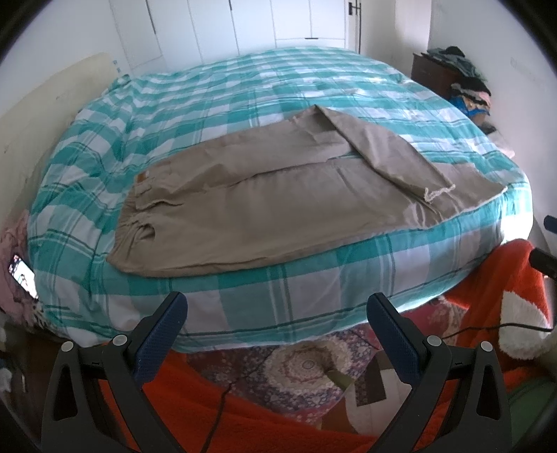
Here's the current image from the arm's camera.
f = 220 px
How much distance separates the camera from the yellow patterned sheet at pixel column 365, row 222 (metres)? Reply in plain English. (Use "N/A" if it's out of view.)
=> N/A
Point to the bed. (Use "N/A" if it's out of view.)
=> column 242, row 90
